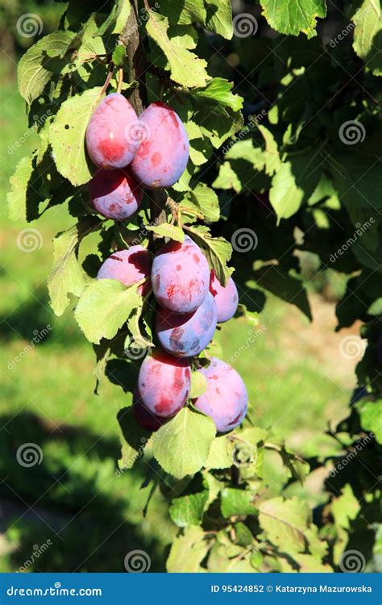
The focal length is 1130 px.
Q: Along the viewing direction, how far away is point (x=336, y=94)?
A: Approx. 83.7 centimetres
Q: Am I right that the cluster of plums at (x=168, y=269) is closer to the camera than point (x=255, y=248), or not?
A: Yep
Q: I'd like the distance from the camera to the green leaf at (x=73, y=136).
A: Approx. 62.1 centimetres
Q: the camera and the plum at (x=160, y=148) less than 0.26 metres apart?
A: Nope
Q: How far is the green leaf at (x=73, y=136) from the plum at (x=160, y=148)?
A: Approx. 4.8 centimetres
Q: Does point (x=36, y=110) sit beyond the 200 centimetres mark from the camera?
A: Nope
